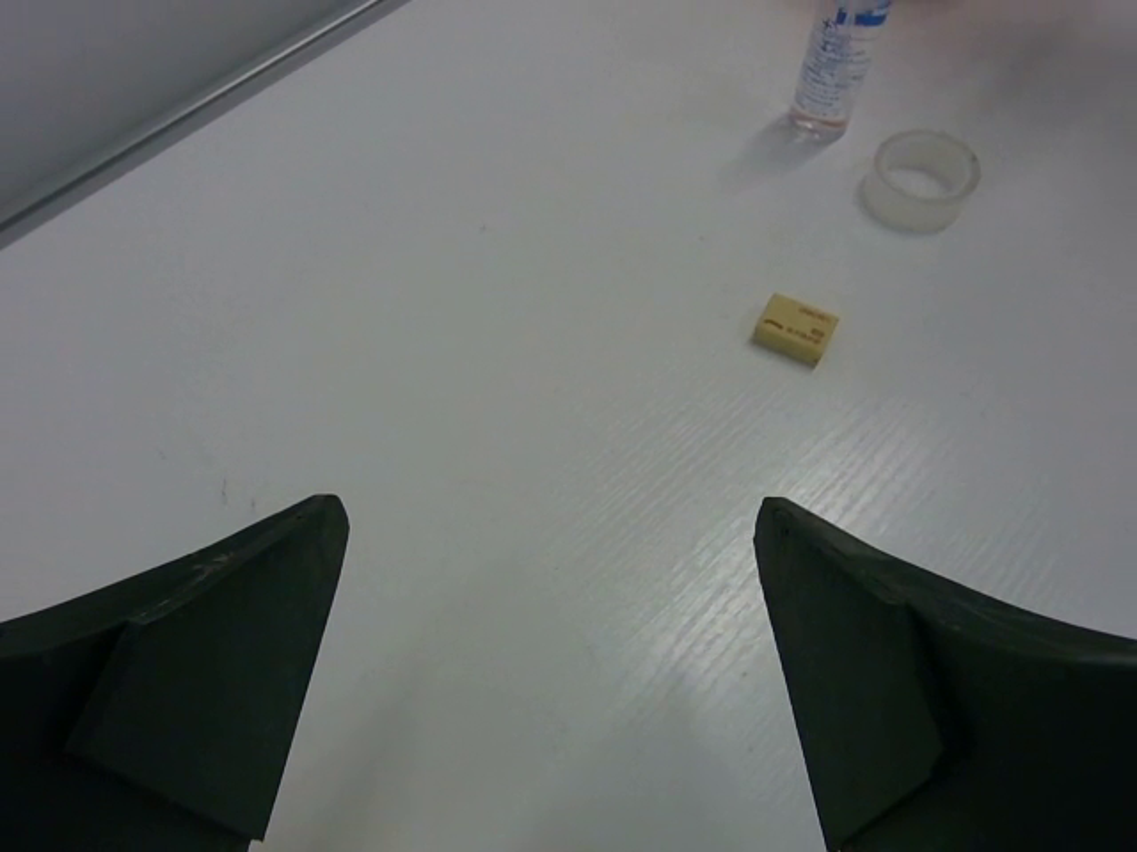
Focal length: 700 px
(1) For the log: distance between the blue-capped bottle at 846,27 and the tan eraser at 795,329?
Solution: Close to 14.4 centimetres.
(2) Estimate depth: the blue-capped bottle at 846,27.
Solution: It's 31.7 centimetres away.
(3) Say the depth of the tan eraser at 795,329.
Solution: Looks like 31.0 centimetres.
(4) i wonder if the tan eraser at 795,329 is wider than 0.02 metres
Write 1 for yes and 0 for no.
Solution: 1
